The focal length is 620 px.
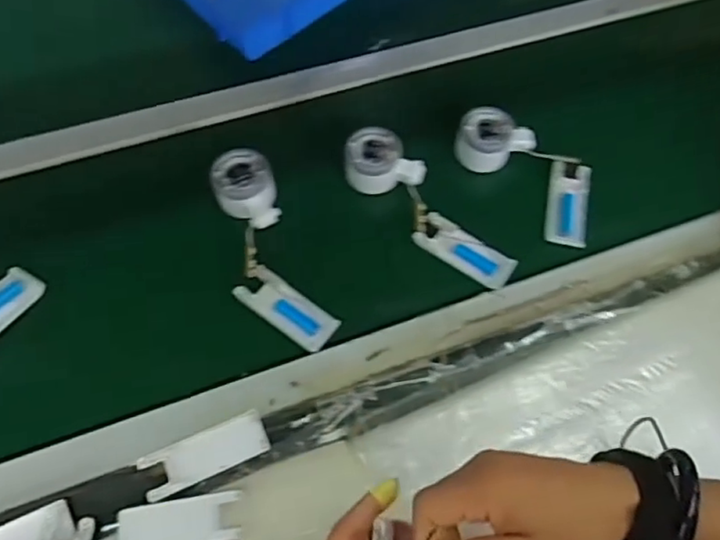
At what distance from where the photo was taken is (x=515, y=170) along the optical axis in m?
0.689

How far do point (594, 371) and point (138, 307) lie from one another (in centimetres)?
55.5

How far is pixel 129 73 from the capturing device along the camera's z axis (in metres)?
0.816

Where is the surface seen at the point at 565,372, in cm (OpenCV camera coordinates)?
(20.3, 10.1, 60.1)

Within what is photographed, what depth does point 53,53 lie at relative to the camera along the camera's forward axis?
0.785 metres

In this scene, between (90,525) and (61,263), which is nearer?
(90,525)

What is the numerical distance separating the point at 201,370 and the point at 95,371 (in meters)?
0.124

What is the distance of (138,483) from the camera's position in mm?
555

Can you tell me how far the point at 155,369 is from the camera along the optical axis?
2.670ft

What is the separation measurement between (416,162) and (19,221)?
467 millimetres

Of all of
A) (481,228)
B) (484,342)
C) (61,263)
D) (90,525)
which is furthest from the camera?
(61,263)

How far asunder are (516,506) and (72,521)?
0.398 meters

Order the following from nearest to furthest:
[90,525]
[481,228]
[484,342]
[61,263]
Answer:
[90,525], [484,342], [481,228], [61,263]

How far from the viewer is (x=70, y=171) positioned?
2.531 feet

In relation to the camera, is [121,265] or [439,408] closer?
[439,408]

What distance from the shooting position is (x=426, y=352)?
61.5 cm

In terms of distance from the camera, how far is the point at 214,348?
832 millimetres

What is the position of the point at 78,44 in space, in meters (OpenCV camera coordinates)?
(-0.348, -0.282, 0.791)

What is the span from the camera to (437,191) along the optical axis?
701 millimetres

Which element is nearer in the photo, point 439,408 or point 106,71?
point 439,408

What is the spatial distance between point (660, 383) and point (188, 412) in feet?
1.486

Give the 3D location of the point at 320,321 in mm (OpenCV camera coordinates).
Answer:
(-37, 50, 617)

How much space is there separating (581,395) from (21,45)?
75.7cm
